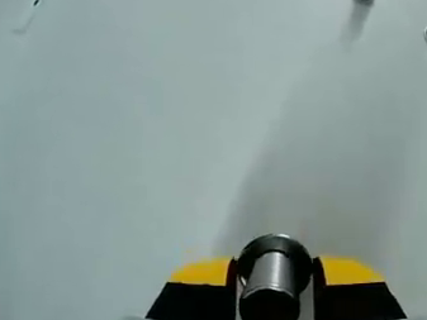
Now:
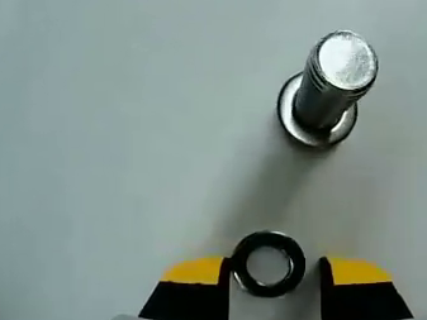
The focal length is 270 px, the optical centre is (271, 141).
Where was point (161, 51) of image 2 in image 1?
[129, 206]
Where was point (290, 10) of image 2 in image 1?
[242, 155]
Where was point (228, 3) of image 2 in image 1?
[180, 151]
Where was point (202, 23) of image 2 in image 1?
[159, 176]
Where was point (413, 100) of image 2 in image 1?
[374, 230]
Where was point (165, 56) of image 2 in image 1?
[134, 211]
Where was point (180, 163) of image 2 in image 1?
hidden
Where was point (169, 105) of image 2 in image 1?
[147, 259]
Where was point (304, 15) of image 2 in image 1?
[256, 159]
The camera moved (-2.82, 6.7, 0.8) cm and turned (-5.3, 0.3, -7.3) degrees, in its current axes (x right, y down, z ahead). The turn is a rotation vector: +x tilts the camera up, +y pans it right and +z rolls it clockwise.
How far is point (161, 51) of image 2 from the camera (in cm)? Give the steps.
Same point in image 1: (129, 206)
Lens distortion: too large to triangulate
Depth ≈ 14.0 cm
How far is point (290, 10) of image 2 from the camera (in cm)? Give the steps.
Same point in image 1: (242, 155)
Lens distortion: too large to triangulate
Depth ≈ 14.2 cm
